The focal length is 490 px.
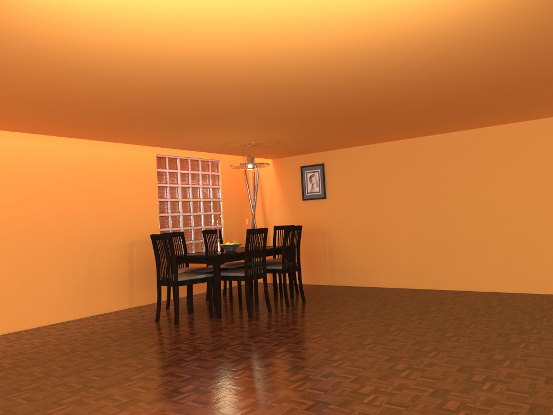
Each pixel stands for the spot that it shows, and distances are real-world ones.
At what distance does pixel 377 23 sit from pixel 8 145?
3.66m

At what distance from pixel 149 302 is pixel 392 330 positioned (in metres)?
3.00

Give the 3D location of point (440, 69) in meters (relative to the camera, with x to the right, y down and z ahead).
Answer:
(0.98, -0.83, 2.96)

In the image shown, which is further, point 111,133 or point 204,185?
point 204,185

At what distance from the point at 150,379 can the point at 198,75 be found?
1.75 m

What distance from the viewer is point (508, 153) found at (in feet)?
16.4

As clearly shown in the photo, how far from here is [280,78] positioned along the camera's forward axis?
2964mm

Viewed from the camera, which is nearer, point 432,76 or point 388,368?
point 388,368

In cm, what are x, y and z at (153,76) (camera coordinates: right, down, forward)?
(-70, -74, 278)

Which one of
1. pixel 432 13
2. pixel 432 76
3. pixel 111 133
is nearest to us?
pixel 432 13

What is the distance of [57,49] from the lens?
2296 mm

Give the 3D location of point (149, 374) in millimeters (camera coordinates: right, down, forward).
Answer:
(-748, 981, 2894)

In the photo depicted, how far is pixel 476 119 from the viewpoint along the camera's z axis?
4.65 meters

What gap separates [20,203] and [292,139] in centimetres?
270

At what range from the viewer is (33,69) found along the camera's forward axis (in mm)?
2555

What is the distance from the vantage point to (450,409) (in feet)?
7.04

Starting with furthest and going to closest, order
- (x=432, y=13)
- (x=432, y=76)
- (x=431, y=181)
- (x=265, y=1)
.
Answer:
(x=431, y=181), (x=432, y=76), (x=432, y=13), (x=265, y=1)

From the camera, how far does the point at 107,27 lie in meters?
2.07

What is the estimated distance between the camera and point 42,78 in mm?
2702

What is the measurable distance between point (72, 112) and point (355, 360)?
2570mm

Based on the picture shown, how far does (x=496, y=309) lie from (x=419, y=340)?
127 centimetres

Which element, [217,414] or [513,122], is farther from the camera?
[513,122]

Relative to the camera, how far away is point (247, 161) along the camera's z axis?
5.37 meters
